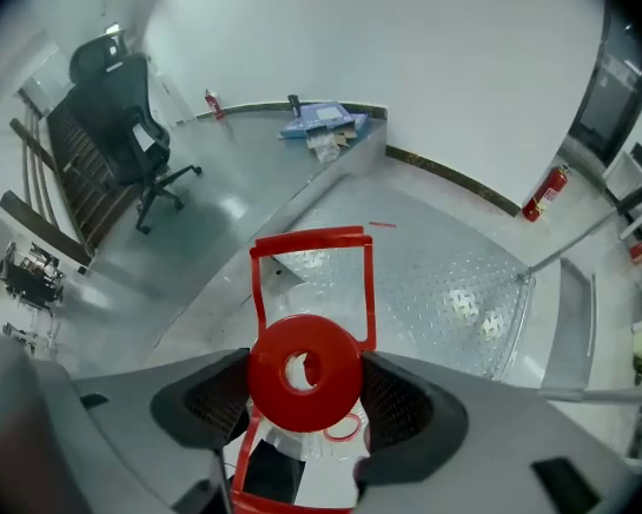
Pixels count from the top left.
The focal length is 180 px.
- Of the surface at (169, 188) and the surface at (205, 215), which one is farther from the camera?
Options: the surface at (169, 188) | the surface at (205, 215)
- the surface at (169, 188)
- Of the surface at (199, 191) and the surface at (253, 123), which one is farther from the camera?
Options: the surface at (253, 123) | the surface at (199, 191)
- the surface at (253, 123)
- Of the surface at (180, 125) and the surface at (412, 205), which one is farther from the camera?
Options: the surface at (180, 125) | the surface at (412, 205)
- the surface at (180, 125)
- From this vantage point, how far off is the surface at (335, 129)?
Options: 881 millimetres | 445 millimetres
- 881 millimetres
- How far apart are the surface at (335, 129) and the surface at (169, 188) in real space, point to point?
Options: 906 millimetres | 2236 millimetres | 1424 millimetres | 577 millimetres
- 1424 millimetres
